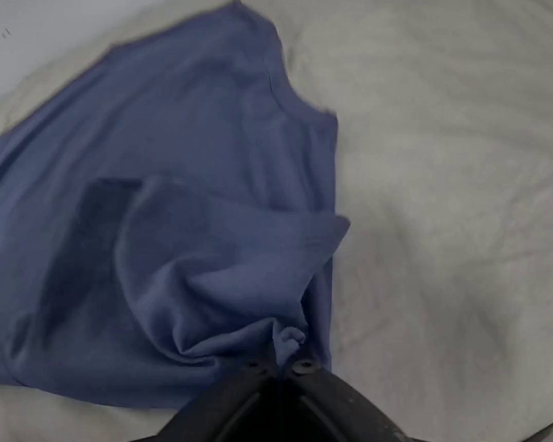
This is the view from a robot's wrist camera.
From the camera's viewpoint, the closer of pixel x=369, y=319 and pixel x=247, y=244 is pixel x=369, y=319.
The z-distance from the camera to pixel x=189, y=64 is 28.0 cm.
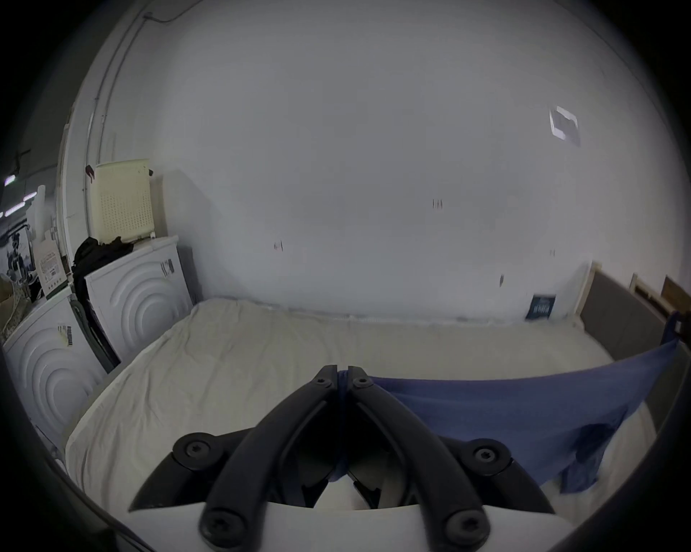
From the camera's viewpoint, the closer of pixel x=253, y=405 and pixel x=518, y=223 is pixel x=253, y=405.
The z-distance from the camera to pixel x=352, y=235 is 79.4 cm.
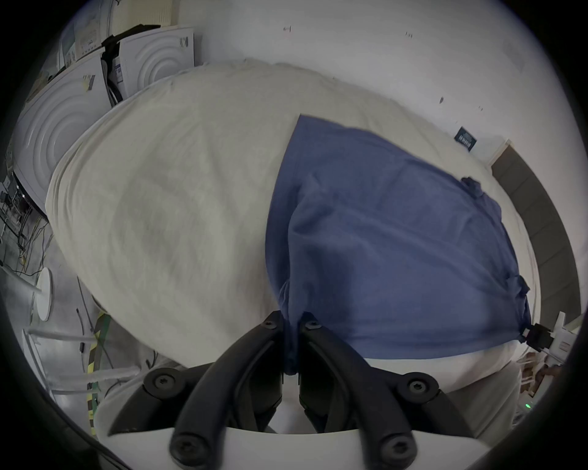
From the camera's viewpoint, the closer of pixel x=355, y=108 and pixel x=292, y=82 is pixel x=355, y=108.
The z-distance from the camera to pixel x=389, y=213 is 18.8 cm.
